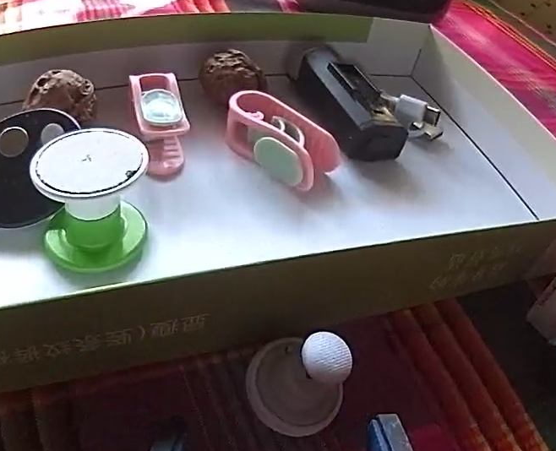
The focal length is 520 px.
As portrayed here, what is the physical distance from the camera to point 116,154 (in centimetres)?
14.1

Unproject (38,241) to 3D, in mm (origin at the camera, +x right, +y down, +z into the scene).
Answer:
(-76, 3, 154)

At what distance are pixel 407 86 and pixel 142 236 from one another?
178mm

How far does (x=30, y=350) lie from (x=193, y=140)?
0.381 ft

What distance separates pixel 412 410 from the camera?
138 millimetres

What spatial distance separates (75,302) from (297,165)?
10.1 cm

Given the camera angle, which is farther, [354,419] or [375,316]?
[375,316]

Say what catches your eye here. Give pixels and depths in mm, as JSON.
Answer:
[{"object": "tray", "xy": [193, 314], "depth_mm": 121}, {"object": "spool", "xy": [91, 195], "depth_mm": 128}, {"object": "small knob", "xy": [299, 383], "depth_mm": 121}]

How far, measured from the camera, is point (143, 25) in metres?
0.208

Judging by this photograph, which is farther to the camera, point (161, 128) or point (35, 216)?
point (161, 128)

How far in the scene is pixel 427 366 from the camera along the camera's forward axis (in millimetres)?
150

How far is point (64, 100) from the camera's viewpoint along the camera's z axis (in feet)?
0.570

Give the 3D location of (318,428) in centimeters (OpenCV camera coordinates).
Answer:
(1.0, 5.0, 12.2)

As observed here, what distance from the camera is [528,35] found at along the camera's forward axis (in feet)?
1.407

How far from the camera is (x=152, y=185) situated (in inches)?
7.13

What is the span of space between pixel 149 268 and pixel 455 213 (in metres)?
0.121

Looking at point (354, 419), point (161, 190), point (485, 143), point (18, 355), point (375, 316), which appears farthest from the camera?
point (485, 143)

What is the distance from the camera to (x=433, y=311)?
0.166m
